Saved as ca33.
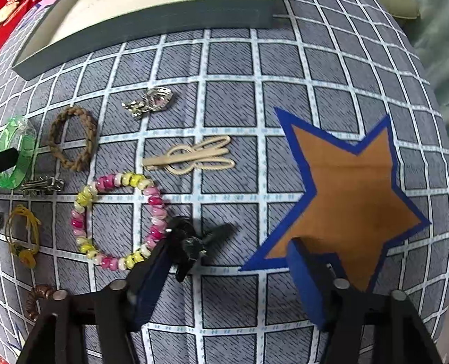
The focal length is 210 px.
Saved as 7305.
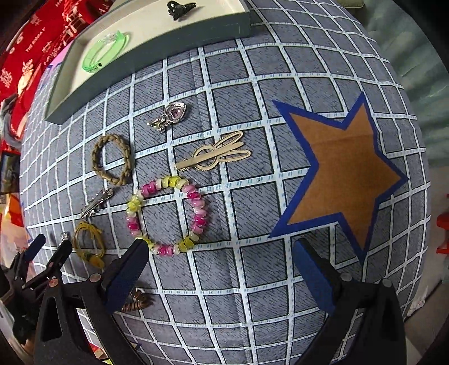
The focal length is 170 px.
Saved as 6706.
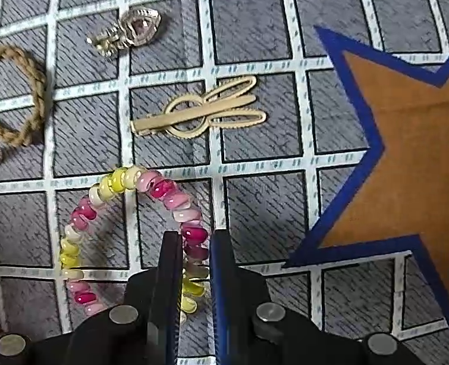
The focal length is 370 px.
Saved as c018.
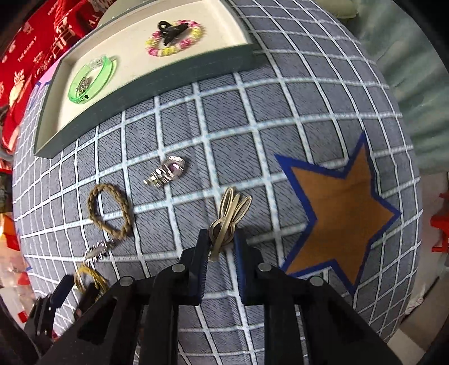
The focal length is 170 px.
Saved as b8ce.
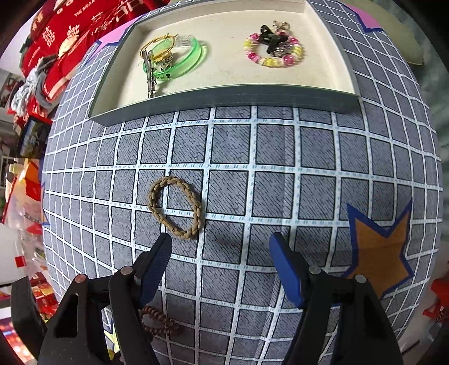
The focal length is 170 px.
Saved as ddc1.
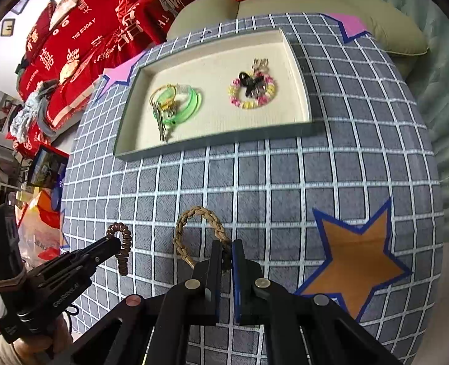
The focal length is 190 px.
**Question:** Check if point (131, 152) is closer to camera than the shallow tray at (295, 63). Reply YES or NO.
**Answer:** NO.

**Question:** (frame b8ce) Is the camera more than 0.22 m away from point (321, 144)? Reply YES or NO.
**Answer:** NO.

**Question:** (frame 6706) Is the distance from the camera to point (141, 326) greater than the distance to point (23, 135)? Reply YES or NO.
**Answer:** NO.

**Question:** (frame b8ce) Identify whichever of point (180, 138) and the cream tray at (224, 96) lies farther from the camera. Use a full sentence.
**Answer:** Measured from the camera, the farther of point (180, 138) and the cream tray at (224, 96) is point (180, 138).

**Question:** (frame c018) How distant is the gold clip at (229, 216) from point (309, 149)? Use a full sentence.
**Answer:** The Euclidean distance from point (309, 149) to the gold clip at (229, 216) measures 0.083 m.

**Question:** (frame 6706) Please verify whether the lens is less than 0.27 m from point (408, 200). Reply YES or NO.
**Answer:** YES.

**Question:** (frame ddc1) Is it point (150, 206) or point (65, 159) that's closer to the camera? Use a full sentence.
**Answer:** Comparing point (150, 206) and point (65, 159), the smaller distance from the camera belongs to point (150, 206).

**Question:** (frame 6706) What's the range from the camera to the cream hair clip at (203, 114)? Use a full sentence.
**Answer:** Along the camera's viewing axis, the cream hair clip at (203, 114) is 0.150 m out.

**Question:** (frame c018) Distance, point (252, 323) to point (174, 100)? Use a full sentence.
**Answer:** Taking depth into account, point (252, 323) and point (174, 100) are 0.213 m apart.

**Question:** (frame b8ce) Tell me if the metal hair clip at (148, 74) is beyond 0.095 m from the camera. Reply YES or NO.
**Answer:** YES.

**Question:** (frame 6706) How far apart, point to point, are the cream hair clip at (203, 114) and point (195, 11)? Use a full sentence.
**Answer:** From the cream hair clip at (203, 114) to point (195, 11) it is 0.049 m.

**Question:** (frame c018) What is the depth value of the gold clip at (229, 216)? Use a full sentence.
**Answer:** The gold clip at (229, 216) is at a depth of 0.123 m.

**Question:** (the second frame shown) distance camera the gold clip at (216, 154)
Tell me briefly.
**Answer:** The depth of the gold clip at (216, 154) is 0.124 m.

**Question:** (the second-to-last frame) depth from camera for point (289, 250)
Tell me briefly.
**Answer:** The range from the camera to point (289, 250) is 0.092 m.

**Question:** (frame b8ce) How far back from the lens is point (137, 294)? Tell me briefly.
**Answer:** The distance between the lens and point (137, 294) is 0.062 m.

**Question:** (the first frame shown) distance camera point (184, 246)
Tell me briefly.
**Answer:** Point (184, 246) has a depth from the camera of 0.108 m.

